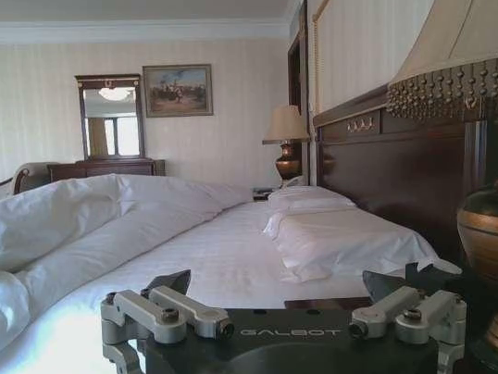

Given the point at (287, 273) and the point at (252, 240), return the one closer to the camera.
the point at (287, 273)
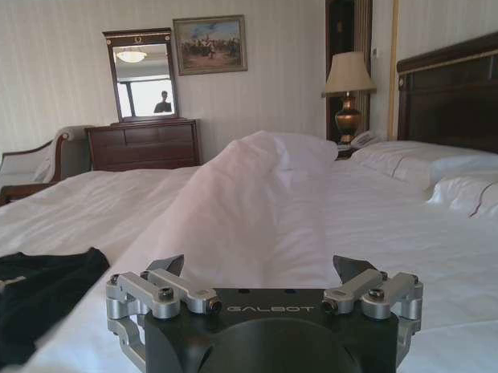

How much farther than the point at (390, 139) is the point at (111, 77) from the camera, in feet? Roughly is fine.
~4 ft
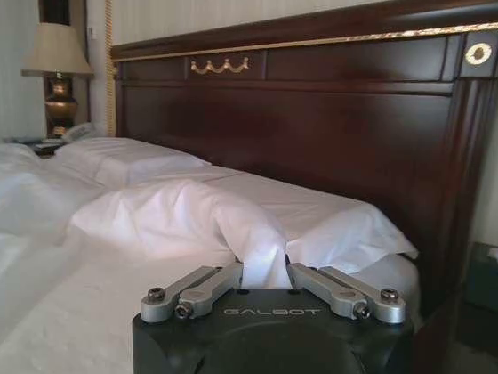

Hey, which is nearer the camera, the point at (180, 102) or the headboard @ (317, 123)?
the headboard @ (317, 123)
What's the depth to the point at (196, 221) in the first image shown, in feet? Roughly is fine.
~6 ft
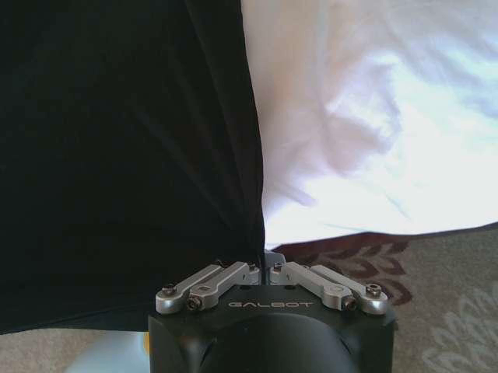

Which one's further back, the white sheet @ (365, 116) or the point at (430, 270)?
the point at (430, 270)
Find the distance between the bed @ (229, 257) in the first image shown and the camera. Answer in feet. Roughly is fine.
~4 ft
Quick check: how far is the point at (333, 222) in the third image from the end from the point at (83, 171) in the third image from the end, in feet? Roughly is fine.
~11 ft
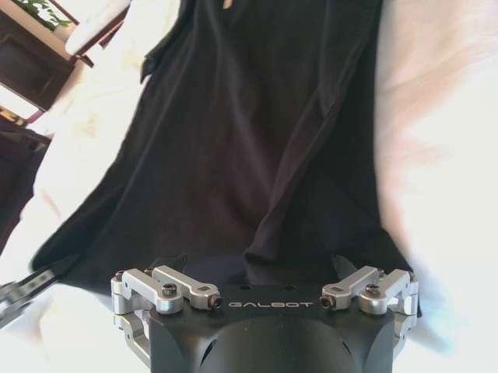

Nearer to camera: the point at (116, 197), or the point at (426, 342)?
the point at (426, 342)
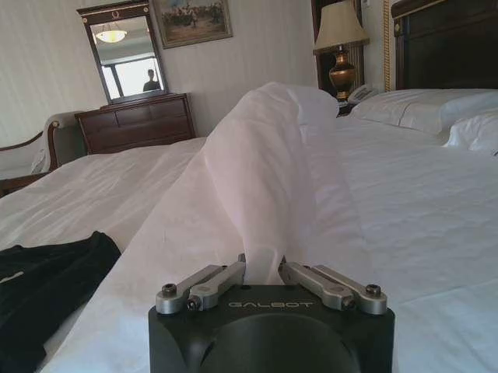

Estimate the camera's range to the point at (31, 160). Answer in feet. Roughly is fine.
~11 ft
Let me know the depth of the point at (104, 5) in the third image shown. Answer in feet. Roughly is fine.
~7 ft
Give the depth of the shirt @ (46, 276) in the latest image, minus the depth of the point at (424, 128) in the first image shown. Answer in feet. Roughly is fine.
-2 ft
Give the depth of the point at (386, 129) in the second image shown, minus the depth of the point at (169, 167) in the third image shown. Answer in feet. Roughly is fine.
3 ft
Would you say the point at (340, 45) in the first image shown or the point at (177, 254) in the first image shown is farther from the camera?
the point at (340, 45) in the first image shown
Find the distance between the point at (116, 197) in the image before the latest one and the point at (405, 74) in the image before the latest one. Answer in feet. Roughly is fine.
~1 ft
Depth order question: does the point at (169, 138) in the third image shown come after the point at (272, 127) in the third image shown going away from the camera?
yep
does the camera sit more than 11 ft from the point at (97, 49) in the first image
yep
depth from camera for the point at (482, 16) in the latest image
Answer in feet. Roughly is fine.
~4 ft
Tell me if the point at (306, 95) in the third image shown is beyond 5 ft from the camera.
nope
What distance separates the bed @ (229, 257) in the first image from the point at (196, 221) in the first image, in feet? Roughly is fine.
~2 ft
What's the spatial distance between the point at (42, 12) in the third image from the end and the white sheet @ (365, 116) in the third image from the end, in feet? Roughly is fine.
~1 ft
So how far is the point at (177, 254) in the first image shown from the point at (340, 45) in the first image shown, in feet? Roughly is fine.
~5 ft
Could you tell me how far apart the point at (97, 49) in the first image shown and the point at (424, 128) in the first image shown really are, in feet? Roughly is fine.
~14 ft
